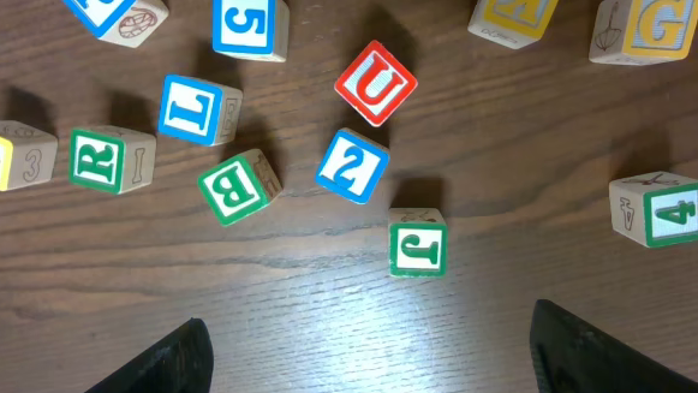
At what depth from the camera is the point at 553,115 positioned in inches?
8.43

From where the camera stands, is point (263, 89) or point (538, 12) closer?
point (538, 12)

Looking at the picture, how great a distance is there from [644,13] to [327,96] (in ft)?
0.512

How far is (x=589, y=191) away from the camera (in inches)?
8.71

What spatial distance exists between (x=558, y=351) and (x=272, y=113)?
187mm

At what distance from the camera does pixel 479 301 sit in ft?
0.792

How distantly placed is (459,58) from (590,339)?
174mm

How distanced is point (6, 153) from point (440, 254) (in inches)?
9.32

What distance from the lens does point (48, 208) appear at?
250 mm

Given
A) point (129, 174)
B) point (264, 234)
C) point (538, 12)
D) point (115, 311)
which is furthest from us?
point (115, 311)

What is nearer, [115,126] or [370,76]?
[370,76]

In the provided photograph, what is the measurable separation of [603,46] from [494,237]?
0.115 m

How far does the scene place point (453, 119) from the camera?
219mm

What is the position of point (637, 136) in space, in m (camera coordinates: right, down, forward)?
(0.161, -0.034, 0.213)

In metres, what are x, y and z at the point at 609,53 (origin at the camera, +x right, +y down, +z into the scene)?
(0.127, -0.070, 0.186)

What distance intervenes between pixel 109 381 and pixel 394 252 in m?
0.154

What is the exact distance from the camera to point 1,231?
0.838 feet

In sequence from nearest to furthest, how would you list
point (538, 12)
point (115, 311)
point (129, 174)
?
point (538, 12) < point (129, 174) < point (115, 311)

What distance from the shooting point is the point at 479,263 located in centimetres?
23.6

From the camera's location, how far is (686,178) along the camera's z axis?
19.4cm

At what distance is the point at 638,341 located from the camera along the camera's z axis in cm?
23.9

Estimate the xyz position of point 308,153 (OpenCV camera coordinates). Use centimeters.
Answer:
(-2.4, -2.5, 22.9)
